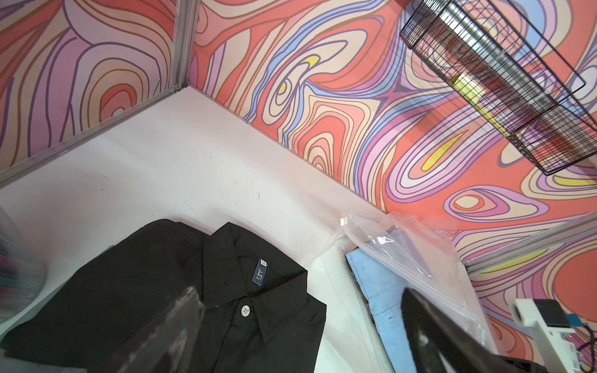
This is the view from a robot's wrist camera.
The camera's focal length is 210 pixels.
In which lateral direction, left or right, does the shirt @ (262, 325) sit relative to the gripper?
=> left
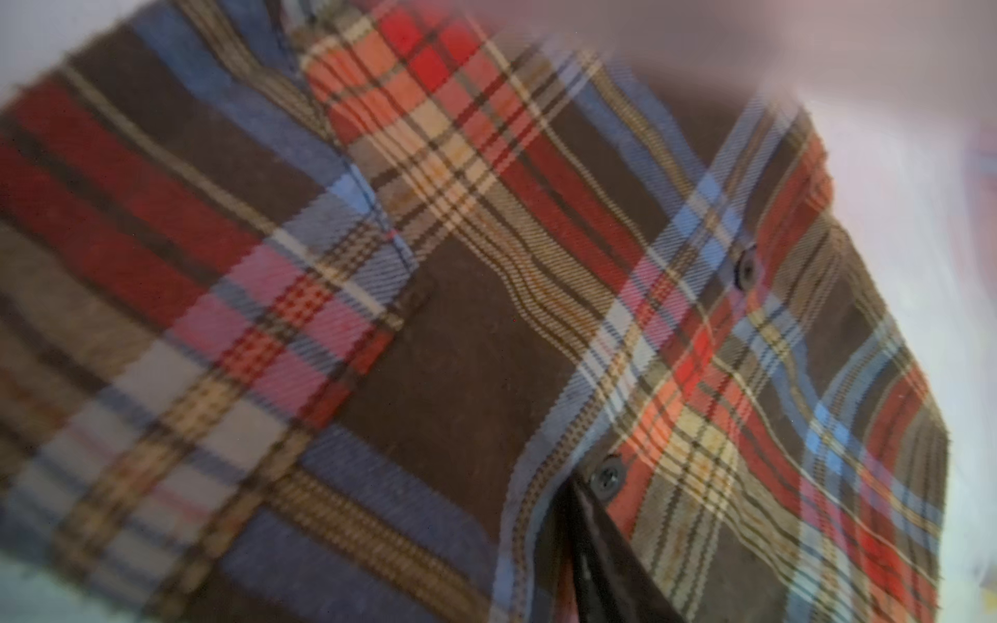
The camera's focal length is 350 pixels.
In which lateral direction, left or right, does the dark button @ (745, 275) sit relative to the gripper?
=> right
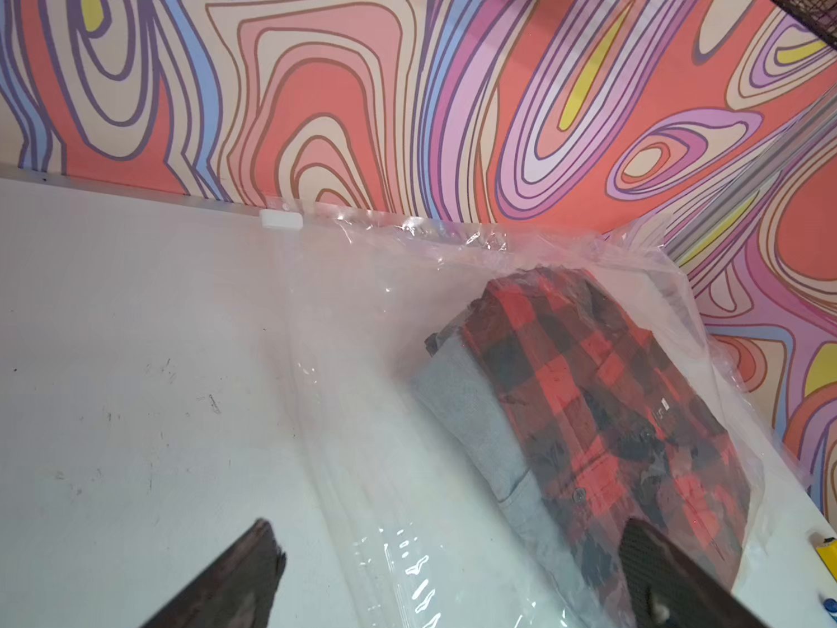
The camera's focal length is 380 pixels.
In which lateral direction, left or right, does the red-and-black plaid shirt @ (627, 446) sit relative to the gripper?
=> right
